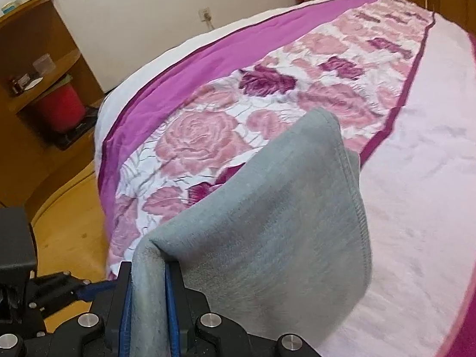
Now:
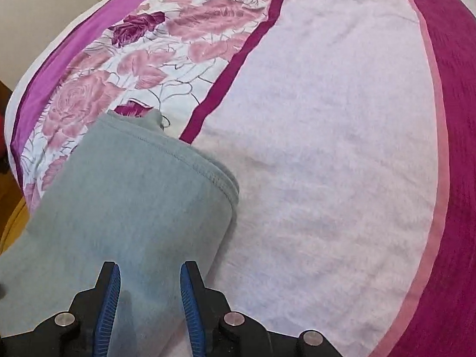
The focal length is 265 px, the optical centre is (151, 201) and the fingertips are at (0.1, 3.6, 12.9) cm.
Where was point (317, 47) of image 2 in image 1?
[414, 176]
